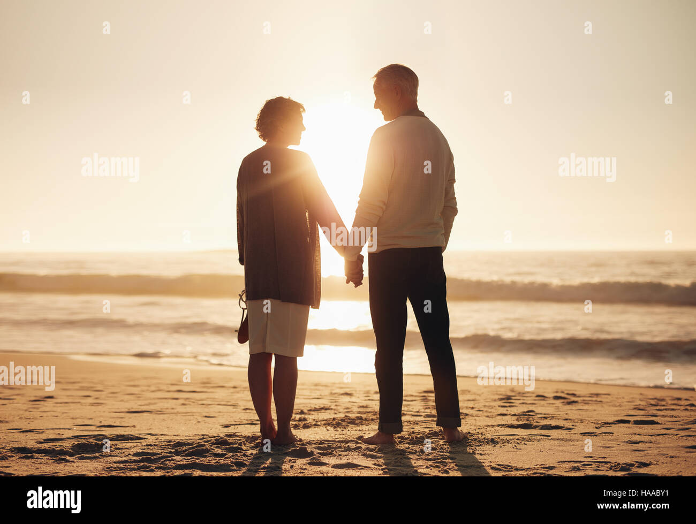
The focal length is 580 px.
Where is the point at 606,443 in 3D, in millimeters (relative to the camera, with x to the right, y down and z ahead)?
(1509, 1061, 3393)

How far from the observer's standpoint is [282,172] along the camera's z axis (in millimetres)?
3252

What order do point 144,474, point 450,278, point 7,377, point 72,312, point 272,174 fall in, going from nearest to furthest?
point 144,474
point 272,174
point 7,377
point 72,312
point 450,278

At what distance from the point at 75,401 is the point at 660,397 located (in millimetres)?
5578

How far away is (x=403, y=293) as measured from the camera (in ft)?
10.6

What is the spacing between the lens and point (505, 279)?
66.1ft

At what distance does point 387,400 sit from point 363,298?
15.0m

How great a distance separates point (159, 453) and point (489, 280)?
1766 cm

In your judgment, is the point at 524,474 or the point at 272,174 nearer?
the point at 524,474

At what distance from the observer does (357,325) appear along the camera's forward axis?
1174cm

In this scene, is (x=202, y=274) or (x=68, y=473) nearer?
(x=68, y=473)

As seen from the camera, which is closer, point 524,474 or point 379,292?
point 524,474

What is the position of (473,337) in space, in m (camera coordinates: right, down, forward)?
(2.27, 1.37, 10.52)

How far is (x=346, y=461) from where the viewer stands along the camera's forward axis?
2.92 m

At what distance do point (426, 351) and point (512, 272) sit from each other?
65.2 feet

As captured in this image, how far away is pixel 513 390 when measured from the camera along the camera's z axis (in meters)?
6.16

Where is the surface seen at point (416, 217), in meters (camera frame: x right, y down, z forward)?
(0.38, -0.25, 3.21)

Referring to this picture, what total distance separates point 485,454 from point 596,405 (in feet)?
8.41

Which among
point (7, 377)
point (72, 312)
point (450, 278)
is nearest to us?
point (7, 377)

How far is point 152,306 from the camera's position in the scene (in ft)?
55.4

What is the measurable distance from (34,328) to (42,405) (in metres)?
8.15

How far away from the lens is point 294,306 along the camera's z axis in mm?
3195

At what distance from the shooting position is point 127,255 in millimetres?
32375
